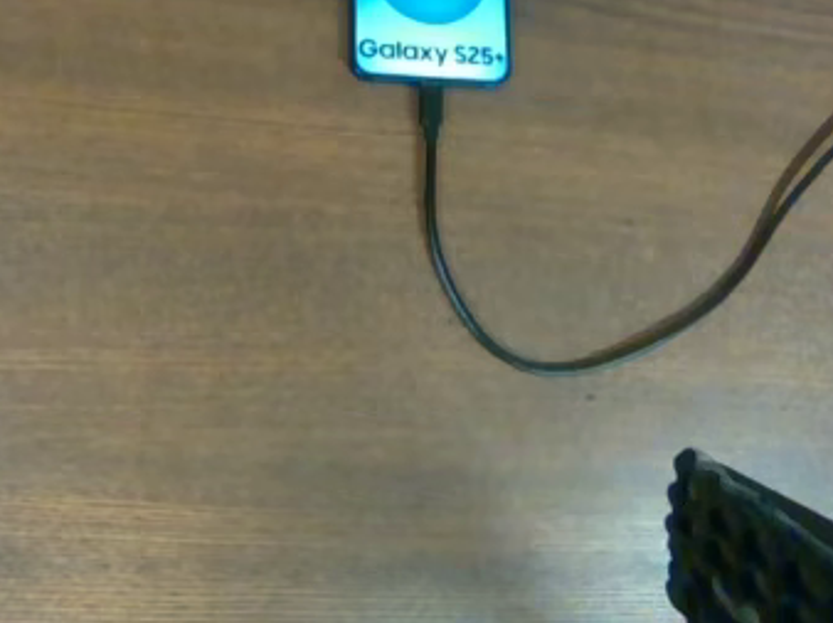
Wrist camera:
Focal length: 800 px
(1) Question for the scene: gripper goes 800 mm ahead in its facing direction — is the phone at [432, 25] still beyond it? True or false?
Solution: False.
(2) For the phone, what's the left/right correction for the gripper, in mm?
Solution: Right 61 mm.
